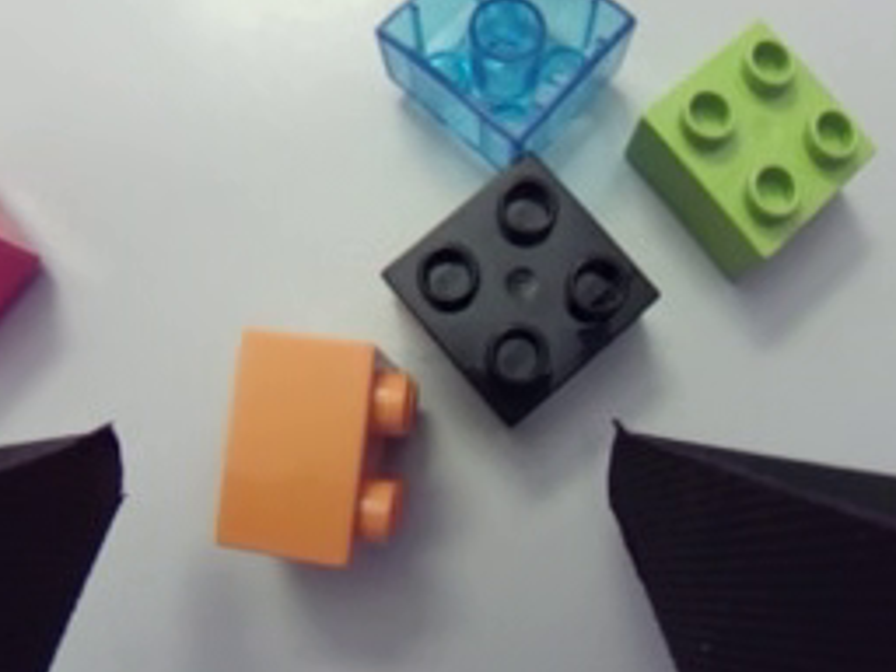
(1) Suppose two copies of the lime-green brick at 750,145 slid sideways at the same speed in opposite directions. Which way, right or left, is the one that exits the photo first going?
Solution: right
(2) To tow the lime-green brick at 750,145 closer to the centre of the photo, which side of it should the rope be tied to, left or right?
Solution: left
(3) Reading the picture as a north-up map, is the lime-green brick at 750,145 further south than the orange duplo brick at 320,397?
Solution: no
